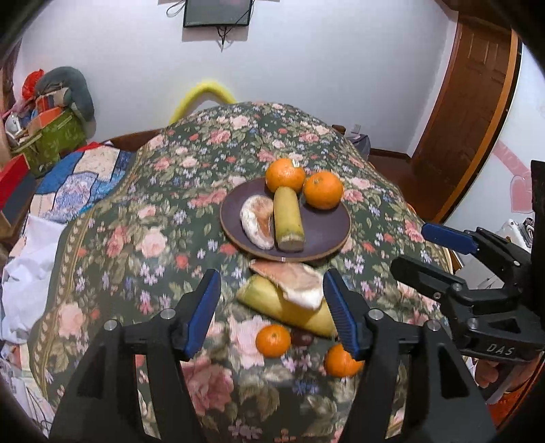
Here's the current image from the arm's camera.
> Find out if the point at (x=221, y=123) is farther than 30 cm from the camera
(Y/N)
Y
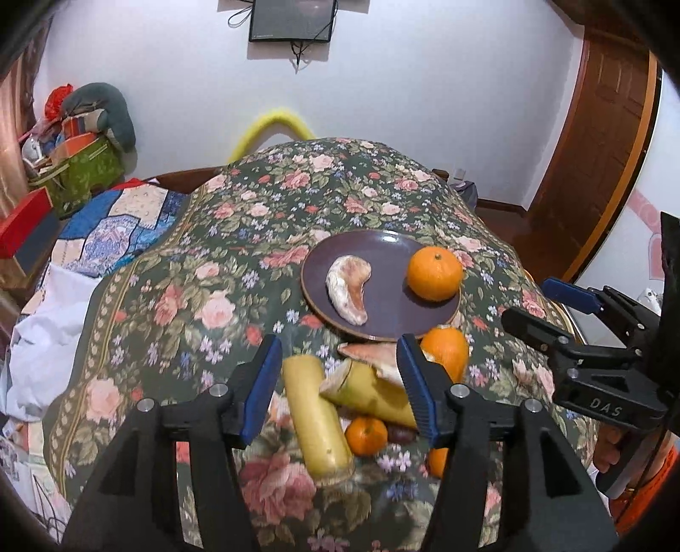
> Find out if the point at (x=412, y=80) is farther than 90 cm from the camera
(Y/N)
Y
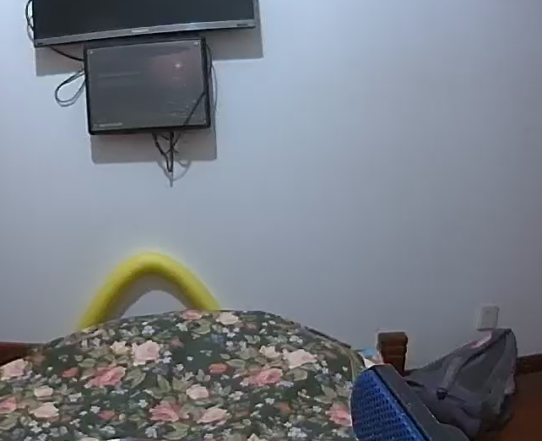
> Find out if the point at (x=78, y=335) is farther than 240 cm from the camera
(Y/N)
N
